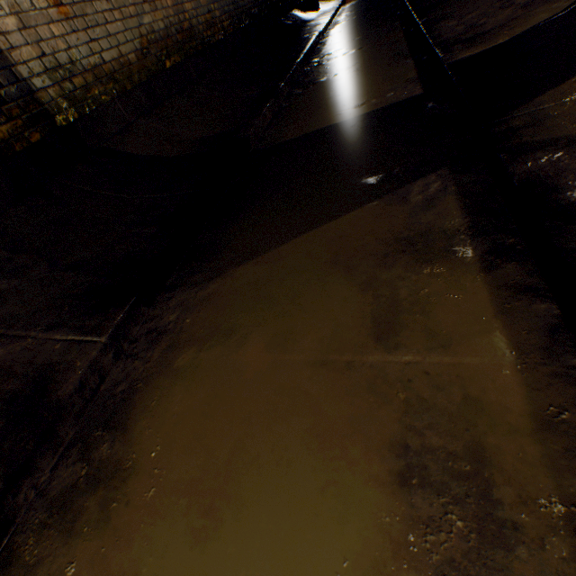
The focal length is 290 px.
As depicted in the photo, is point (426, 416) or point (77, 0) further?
point (77, 0)

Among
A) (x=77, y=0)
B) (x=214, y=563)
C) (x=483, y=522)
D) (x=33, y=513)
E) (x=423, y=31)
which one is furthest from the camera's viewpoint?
(x=423, y=31)

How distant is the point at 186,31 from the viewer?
14.0ft

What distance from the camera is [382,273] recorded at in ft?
3.83

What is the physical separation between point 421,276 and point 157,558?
1.18 m

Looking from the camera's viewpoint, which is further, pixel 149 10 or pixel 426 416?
pixel 149 10

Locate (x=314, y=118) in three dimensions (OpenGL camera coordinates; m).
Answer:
(0.25, 1.63, -2.76)

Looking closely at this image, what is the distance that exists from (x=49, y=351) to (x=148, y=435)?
0.70 m

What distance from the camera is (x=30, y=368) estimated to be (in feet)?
4.12

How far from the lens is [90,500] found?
915 mm

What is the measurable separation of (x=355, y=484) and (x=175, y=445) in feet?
1.92

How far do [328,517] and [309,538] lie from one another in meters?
0.06

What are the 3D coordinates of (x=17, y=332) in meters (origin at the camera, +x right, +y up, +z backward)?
(-1.34, -0.22, -1.43)

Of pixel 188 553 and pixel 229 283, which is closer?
pixel 188 553

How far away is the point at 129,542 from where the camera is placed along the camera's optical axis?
0.80 metres

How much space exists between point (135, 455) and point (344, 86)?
12.2ft

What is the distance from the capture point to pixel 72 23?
2.70m

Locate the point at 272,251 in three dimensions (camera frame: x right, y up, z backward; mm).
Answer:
(-83, 191, -1512)

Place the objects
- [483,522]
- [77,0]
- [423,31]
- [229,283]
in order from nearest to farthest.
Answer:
[483,522] < [229,283] < [77,0] < [423,31]

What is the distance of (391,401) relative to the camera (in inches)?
32.6

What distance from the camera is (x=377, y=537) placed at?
64 centimetres

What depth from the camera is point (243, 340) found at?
1161mm

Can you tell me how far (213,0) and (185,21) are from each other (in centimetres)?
132
